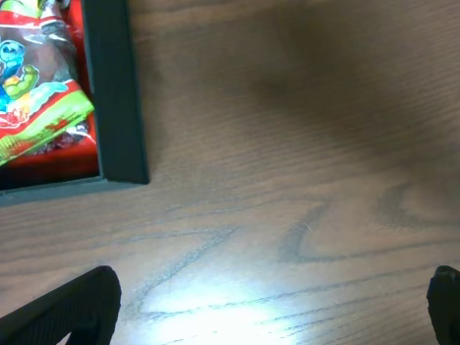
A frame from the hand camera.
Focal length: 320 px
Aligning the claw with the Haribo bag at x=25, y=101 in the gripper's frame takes 14.5 cm left and 3.4 cm up.
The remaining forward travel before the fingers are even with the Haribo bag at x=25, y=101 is 11.2 cm.
